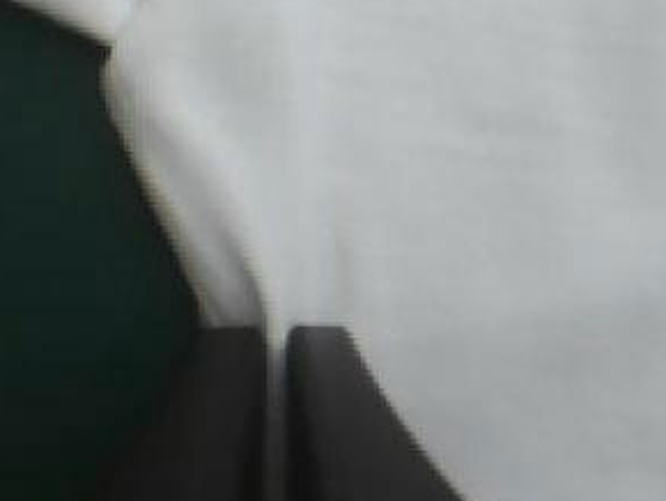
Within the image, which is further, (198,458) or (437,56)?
(437,56)

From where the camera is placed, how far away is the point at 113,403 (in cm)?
12.5

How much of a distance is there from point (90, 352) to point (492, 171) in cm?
4.9

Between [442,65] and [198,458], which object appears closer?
[198,458]

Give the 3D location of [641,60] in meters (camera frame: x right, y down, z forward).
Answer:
(0.035, -0.022, 0.131)

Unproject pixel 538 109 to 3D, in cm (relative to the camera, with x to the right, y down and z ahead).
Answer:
(2.3, -1.6, 12.9)

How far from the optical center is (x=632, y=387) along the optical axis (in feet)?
0.43

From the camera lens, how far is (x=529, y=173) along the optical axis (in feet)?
0.42

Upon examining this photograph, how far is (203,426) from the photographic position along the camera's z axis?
9.5 cm

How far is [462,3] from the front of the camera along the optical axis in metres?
0.13

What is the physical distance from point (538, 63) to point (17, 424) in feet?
0.23

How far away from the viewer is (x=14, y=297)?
0.12 metres

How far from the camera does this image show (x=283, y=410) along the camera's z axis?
0.396 feet

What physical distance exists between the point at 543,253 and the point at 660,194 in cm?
1.5

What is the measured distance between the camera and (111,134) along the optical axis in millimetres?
123

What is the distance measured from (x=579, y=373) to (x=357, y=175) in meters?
0.03

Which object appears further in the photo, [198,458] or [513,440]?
[513,440]

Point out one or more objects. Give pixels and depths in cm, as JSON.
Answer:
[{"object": "T-shirt", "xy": [625, 74], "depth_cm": 13.0}]
